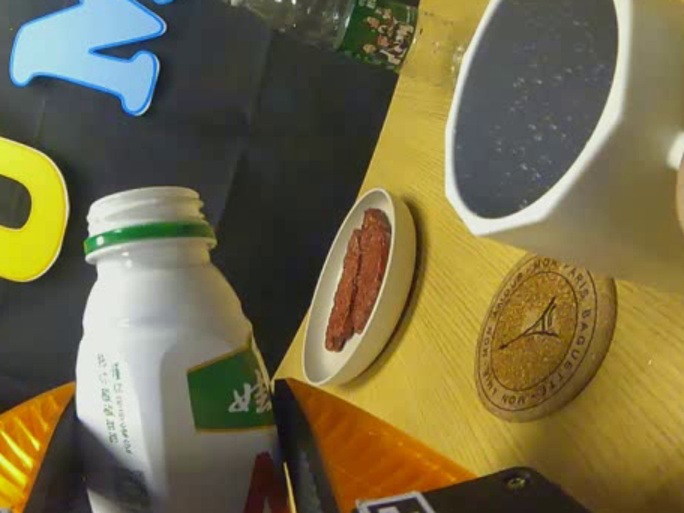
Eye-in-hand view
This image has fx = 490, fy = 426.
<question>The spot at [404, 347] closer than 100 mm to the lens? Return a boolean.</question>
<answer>False</answer>
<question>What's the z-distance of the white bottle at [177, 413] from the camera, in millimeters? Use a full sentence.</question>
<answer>The white bottle at [177, 413] lies at roughly 103 mm from the camera.</answer>
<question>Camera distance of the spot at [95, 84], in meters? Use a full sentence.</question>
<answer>The spot at [95, 84] has a depth from the camera of 0.681 m.</answer>
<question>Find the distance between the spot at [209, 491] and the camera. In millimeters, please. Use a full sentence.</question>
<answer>Looking through the camera, the spot at [209, 491] is about 102 mm away.</answer>
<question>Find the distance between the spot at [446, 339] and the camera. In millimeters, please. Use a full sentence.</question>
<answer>The estimated depth of the spot at [446, 339] from the camera is 258 mm.</answer>
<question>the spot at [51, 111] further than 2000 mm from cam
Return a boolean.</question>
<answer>False</answer>
